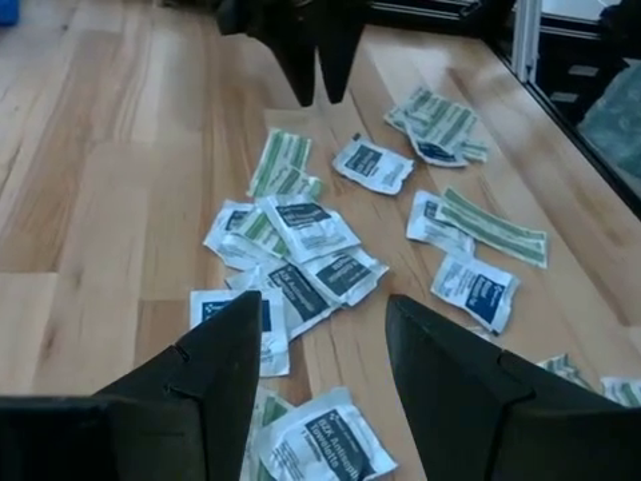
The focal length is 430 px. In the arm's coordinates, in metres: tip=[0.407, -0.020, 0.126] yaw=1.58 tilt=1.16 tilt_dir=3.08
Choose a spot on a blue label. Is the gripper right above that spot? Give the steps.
Blue label: pixel (485, 293)
Where the gripper would land: (273, 478)
Gap right in the image ≈ 0.135 m
Gap up in the image ≈ 0.116 m
Image right, in the arm's axes = (cos(yaw), sin(yaw)) = (cos(1.58), sin(1.58)) = (-0.009, 1.000)
Image up, in the arm's axes = (-sin(yaw), cos(yaw)) = (-1.000, -0.009)
Move = gap right × image right + gap up × image up = 0.135 × (-0.009, 1.000) + 0.116 × (-1.000, -0.009) = (-0.117, 0.134) m
Target = tip + move = (0.407, -0.020) + (-0.117, 0.134) = (0.290, 0.114) m
Distance to move = √((-0.117)² + 0.134²) = 0.178 m
Lined up (within 0.02 m)? 0.178 ≥ 0.02, so no
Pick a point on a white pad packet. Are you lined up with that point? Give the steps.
White pad packet: pixel (317, 445)
Where the gripper would land: (273, 478)
Gap right in the image ≈ 0.020 m
Gap up in the image ≈ 0.014 m
Image right, in the arm's axes = (cos(yaw), sin(yaw)) = (cos(1.58), sin(1.58)) = (-0.009, 1.000)
Image up, in the arm's axes = (-sin(yaw), cos(yaw)) = (-1.000, -0.009)
Move = gap right × image right + gap up × image up = 0.020 × (-0.009, 1.000) + 0.014 × (-1.000, -0.009) = (-0.014, 0.020) m
Target = tip + move = (0.407, -0.020) + (-0.014, 0.020) = (0.393, 0.000) m
Distance to move = √((-0.014)² + 0.020²) = 0.024 m
Lined up (within 0.02 m)? 0.024 ≥ 0.02, so no
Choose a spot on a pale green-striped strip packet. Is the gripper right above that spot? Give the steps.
Pale green-striped strip packet: pixel (286, 146)
Where the gripper would land: (273, 478)
Gap right in the image ≈ 0.000 m
Gap up in the image ≈ 0.237 m
Image right, in the arm's axes = (cos(yaw), sin(yaw)) = (cos(1.58), sin(1.58)) = (-0.009, 1.000)
Image up, in the arm's axes = (-sin(yaw), cos(yaw)) = (-1.000, -0.009)
Move = gap right × image right + gap up × image up = 0.000 × (-0.009, 1.000) + 0.237 × (-1.000, -0.009) = (-0.237, -0.002) m
Target = tip + move = (0.407, -0.020) + (-0.237, -0.002) = (0.170, -0.022) m
Distance to move = √((-0.237)² + (-0.002)²) = 0.237 m
Lined up (within 0.02 m)? 0.237 ≥ 0.02, so no
